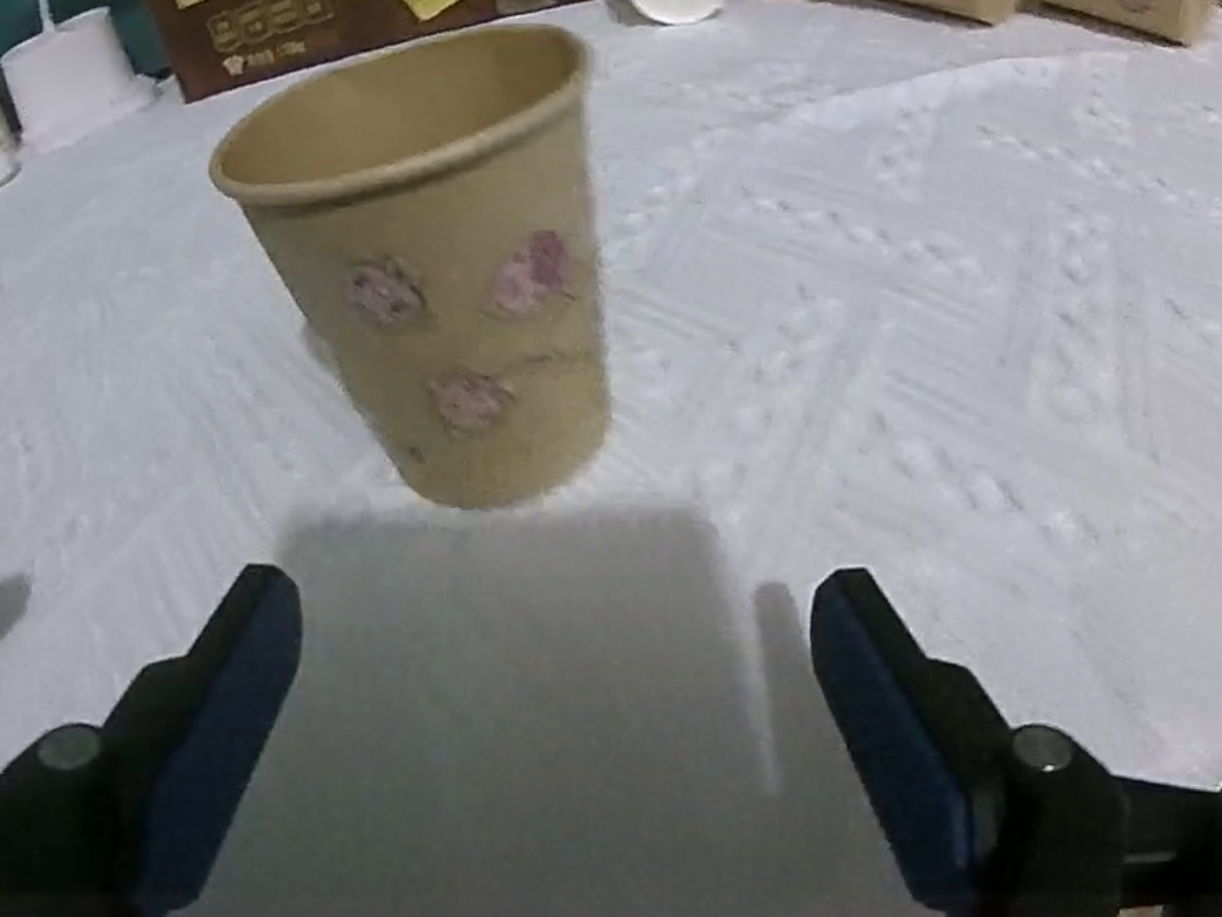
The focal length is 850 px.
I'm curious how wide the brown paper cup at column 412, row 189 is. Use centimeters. Around 5.9 centimetres
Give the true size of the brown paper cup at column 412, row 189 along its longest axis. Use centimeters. Around 10.2 centimetres
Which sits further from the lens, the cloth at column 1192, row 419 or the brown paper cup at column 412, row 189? The cloth
